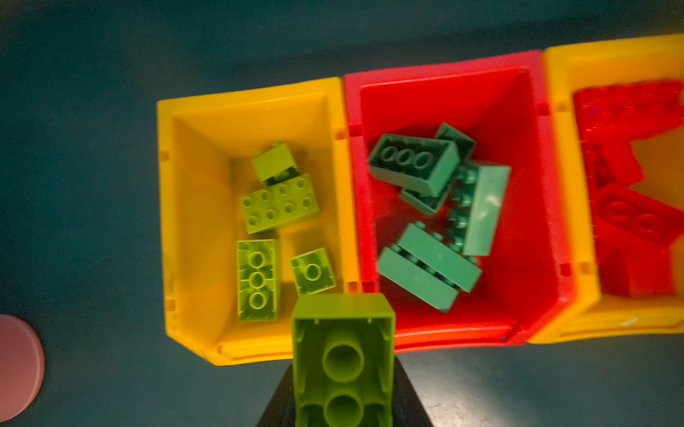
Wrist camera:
How far from the camera would you say point column 458, row 146 is? Give it in metres. Return JSON.
Answer:
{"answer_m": 0.194}
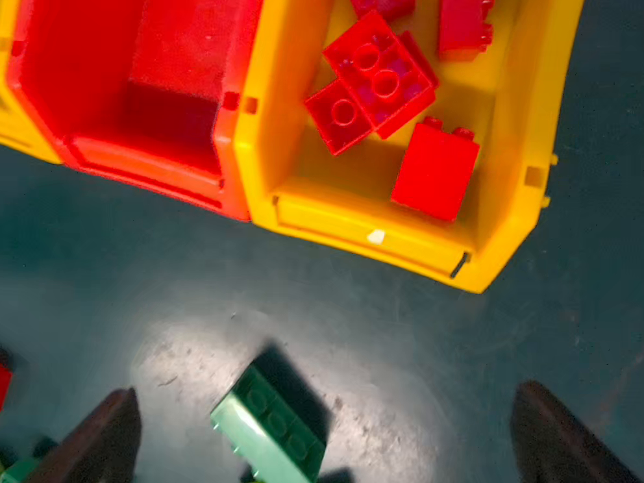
How far from the camera would you say point column 102, row 8 is? Give it in metres. Return JSON.
Answer:
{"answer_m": 0.218}
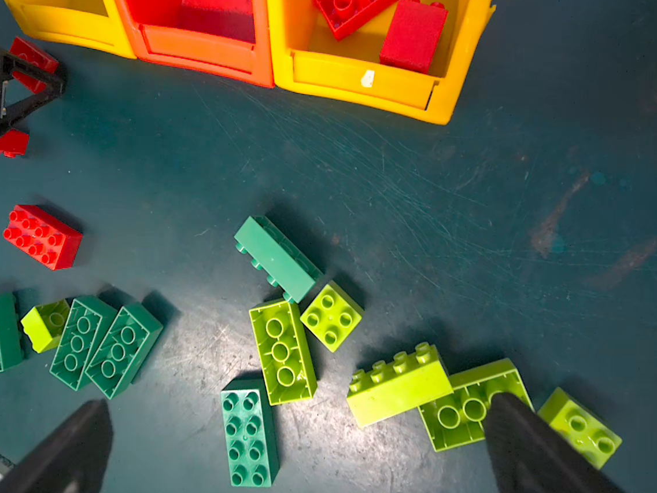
How far from the camera would you say point column 556, row 170 is? Give it in metres. Return JSON.
Answer:
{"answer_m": 0.271}
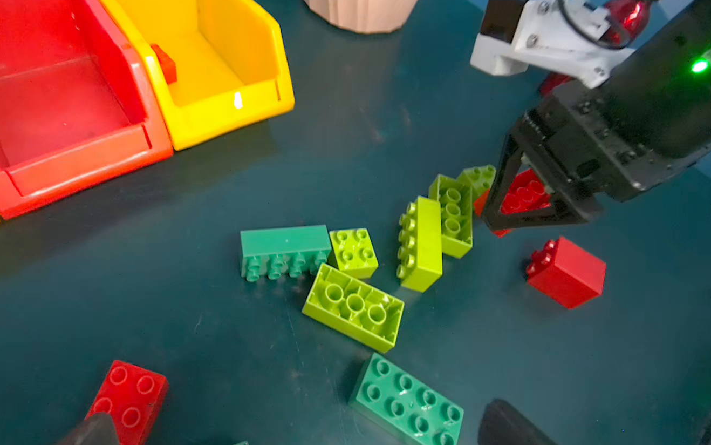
How far from the camera would you say point column 370, row 183 is? Give it in metres. Return JSON.
Answer:
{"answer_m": 0.330}
